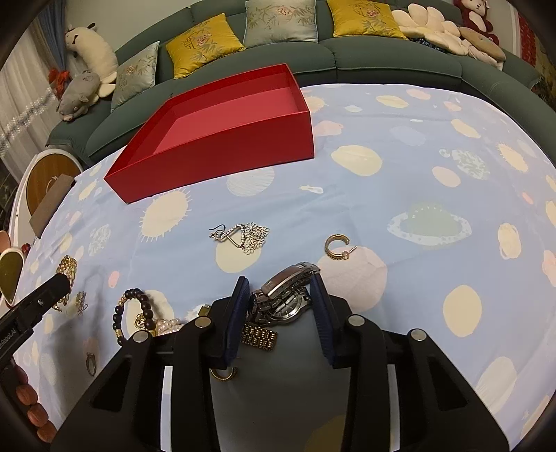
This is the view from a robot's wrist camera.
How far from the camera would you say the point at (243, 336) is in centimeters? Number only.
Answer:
11.1
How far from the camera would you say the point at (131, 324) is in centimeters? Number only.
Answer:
12.9
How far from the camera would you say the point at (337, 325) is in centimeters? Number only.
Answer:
7.4
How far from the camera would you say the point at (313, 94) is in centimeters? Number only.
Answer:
28.8
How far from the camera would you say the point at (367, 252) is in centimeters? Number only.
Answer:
12.9
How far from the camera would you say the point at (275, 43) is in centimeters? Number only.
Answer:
79.1
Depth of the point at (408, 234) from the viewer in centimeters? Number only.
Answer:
12.9
